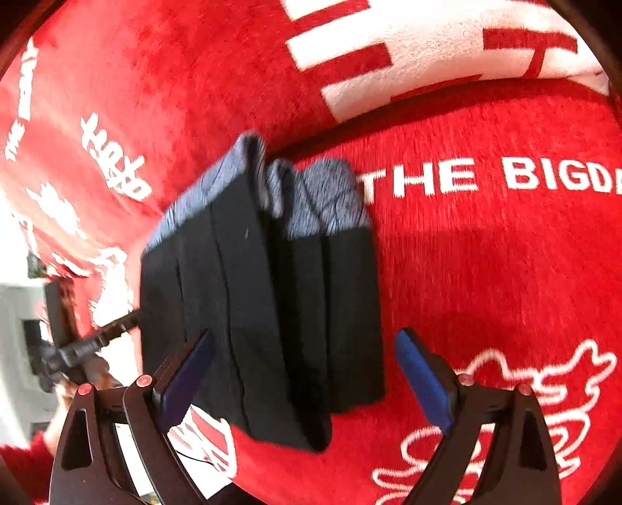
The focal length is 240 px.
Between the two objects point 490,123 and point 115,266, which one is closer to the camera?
point 490,123

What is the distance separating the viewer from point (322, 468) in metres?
0.15

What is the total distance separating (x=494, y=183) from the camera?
0.11 metres

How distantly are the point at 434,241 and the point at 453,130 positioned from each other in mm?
86

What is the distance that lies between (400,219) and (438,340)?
8.3cm

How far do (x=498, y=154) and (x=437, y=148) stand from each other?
0.152ft

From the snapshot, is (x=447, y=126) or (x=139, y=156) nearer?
(x=447, y=126)

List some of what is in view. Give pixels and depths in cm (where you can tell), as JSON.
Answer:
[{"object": "red blanket", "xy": [486, 272], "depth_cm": 11.4}, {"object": "folded pants", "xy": [272, 311]}]

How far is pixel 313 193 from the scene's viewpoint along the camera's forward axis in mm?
155

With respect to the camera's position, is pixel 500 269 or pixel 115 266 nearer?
pixel 500 269

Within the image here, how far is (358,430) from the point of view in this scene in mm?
143

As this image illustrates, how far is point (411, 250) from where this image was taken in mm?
143

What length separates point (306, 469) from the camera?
16.3 centimetres

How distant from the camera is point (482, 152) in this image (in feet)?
0.38

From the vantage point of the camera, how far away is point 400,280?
0.14 meters

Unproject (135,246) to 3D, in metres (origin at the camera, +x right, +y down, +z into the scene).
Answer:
(-0.393, -0.041, 0.445)

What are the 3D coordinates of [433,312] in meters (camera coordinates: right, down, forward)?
(0.078, 0.030, 0.131)

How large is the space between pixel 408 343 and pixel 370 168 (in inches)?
4.96
